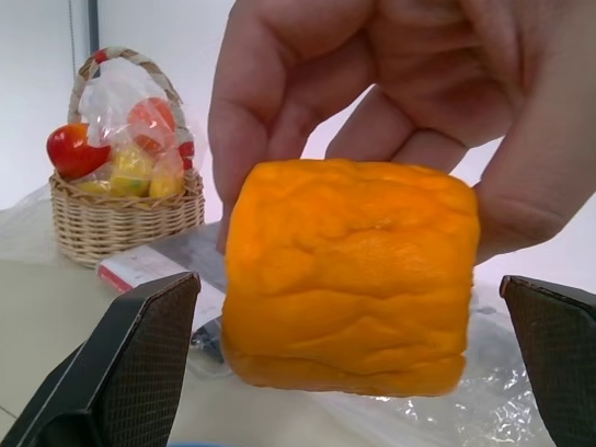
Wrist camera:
(1) For my lab report, what is the width of the fruit (cm)? Round it.
Solution: 5
